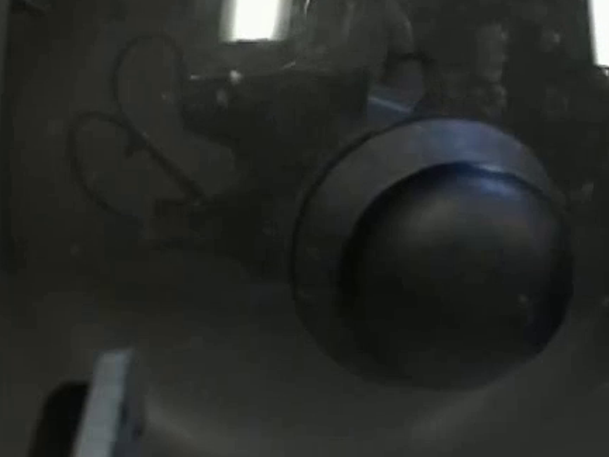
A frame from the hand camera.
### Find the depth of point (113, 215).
0.233 metres

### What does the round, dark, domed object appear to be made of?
It appears to be made of smooth black plastic.

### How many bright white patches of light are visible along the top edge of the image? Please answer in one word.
Two

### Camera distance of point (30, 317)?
0.240 metres

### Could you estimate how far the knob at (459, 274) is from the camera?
0.200 metres

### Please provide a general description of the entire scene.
The scene is dim and shows a close view of a rounded, knob-like object rising from a dark, glossy surface. The surface carries reflections of light and of dark shapes, including a looped outline on the left. Part of a blurred, pale and dark object is visible at the lower left.

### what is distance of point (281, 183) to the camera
0.229 metres

